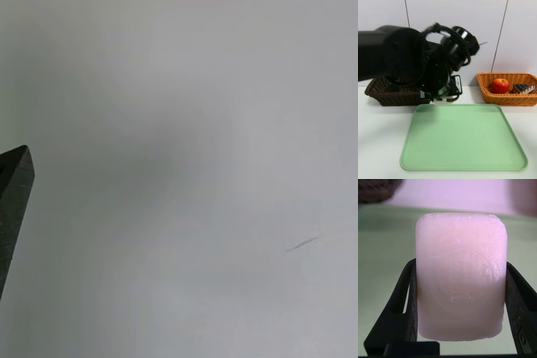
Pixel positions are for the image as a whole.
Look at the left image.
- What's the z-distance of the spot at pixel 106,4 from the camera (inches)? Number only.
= 13.0
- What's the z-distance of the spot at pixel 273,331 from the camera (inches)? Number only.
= 12.0
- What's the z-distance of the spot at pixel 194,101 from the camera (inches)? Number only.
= 12.7
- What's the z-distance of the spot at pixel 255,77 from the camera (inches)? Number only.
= 12.8
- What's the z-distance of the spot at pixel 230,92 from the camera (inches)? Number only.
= 12.8
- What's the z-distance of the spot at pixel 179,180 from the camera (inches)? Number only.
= 12.5
